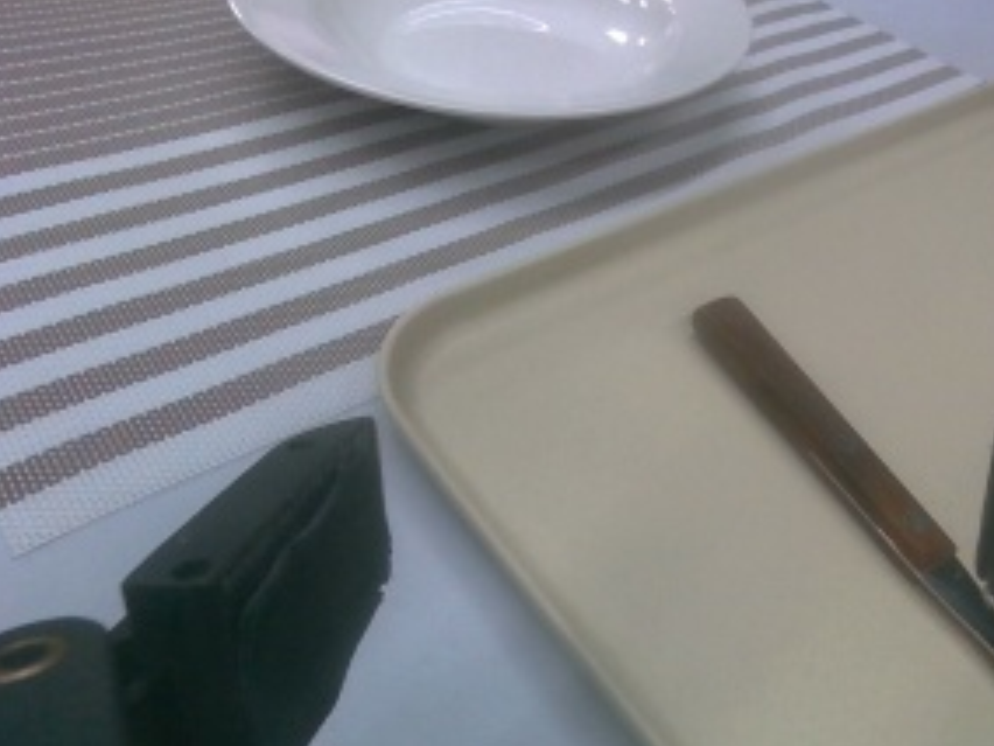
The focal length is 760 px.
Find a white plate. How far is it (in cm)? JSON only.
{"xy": [498, 54], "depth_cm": 33.8}
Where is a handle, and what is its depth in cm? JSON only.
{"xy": [750, 355], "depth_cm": 22.1}
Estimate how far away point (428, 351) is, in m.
0.216
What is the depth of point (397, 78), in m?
0.302
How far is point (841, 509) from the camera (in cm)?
20.1
